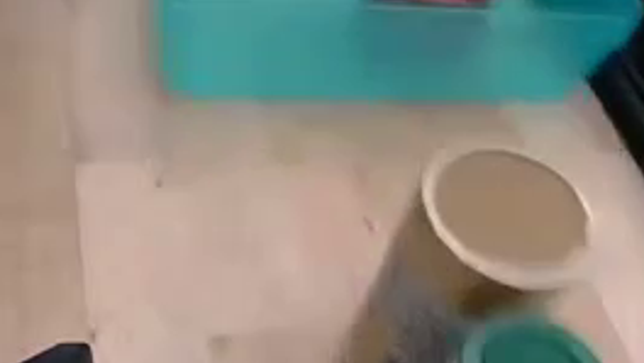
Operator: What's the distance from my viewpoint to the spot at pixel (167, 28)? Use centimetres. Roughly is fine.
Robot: 38
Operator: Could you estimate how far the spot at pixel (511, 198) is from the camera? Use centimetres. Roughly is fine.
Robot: 25
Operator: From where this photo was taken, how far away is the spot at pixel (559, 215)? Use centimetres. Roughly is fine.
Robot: 25
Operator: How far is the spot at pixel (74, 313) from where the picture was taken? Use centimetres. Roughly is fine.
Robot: 32
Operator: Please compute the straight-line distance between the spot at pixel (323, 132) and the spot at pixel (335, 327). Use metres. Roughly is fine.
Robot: 0.11
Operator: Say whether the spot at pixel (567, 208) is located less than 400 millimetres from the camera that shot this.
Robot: yes
